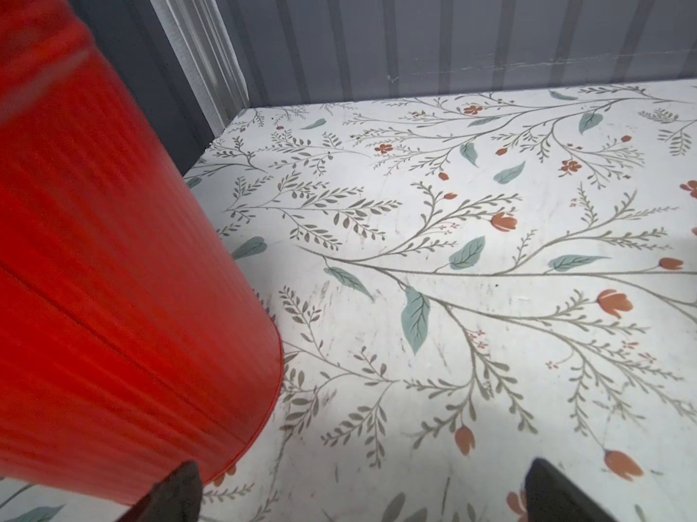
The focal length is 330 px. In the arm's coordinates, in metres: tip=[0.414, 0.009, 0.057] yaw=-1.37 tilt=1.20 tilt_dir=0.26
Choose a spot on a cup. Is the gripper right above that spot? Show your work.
Cup: pixel (72, 283)
Spot straight below the gripper: (377, 513)
Gap right in the image ≈ -0.055 m
Gap up in the image ≈ 0.025 m
Image right, in the arm's axes = (cos(yaw), sin(yaw)) = (cos(-1.37), sin(-1.37)) = (0.199, -0.980)
Image up, in the arm's axes = (-sin(yaw), cos(yaw)) = (0.980, 0.199)
Move = gap right × image right + gap up × image up = -0.055 × (0.199, -0.980) + 0.025 × (0.980, 0.199) = (0.014, 0.059) m
Goal = tip + move = (0.414, 0.009) + (0.014, 0.059) = (0.428, 0.068) m
Distance to move = √(0.014² + 0.059²) = 0.061 m
Lined up (within 0.02 m)? 0.061 ≥ 0.02, so no
